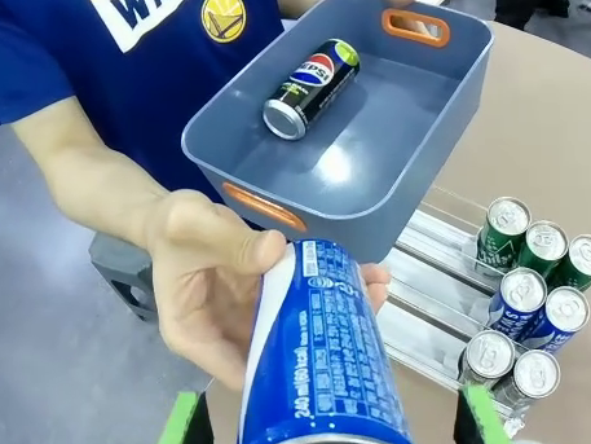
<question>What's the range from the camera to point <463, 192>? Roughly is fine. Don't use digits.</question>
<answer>Twenty-seven inches</answer>
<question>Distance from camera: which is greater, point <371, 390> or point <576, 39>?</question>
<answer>Point <576, 39></answer>
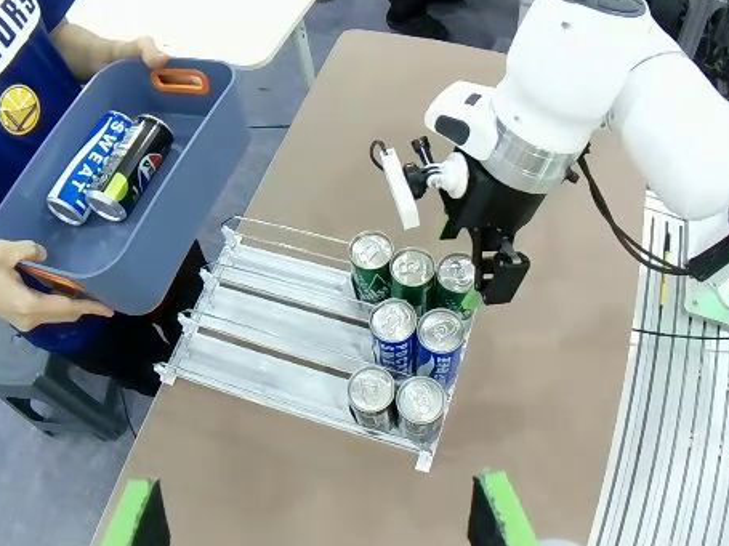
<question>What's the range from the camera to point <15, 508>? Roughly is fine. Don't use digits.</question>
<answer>Fifty-nine inches</answer>
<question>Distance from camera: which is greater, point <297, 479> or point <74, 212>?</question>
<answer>Point <297, 479></answer>
